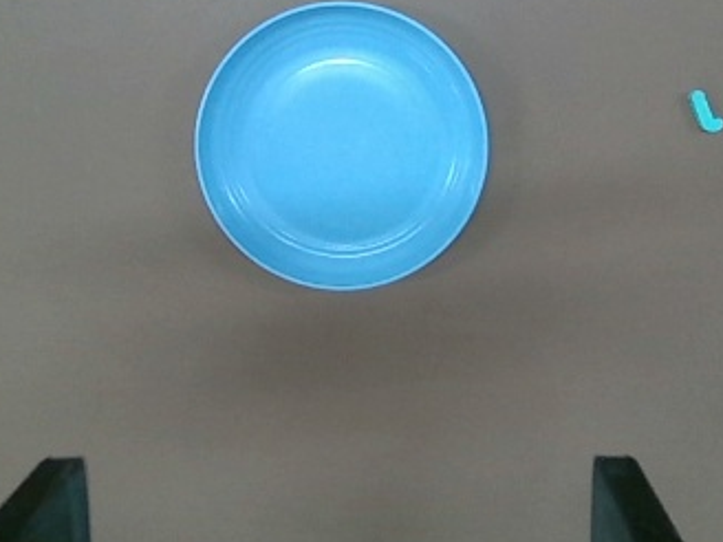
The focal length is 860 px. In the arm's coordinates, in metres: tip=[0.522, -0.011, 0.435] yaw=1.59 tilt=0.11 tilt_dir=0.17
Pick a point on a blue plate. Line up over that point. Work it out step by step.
Blue plate: at (342, 126)
Going straight down, the gripper lands at: (371, 121)
Error right in the picture ≈ -0.020 m
Error up in the picture ≈ -0.003 m
Picture right, in the arm's axes = (cos(yaw), sin(yaw)) = (cos(1.59), sin(1.59)) = (-0.019, 1.000)
Picture up, in the arm's axes = (-sin(yaw), cos(yaw)) = (-1.000, -0.019)
Move = error right × picture right + error up × picture up = -0.020 × (-0.019, 1.000) + (-0.003) × (-1.000, -0.019) = (0.003, -0.020) m
Target = tip + move = (0.522, -0.011) + (0.003, -0.020) = (0.525, -0.031) m
Distance to move = √(0.003² + (-0.020)²) = 0.02022 m
Lined up already (within 0.02 m)? 0.02022 ≥ 0.02, so no
